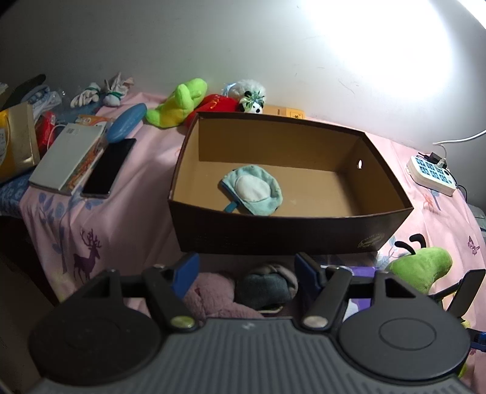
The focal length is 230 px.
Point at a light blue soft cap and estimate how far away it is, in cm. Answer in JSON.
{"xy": [252, 188], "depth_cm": 37.5}
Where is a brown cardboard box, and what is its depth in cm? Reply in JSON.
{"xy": [338, 207], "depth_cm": 40.2}
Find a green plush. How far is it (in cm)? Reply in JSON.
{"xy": [189, 93], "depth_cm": 48.2}
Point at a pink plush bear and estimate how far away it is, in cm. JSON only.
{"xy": [210, 297], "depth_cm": 21.7}
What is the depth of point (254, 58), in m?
0.53
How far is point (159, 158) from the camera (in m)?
0.44
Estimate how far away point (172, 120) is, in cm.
50.7
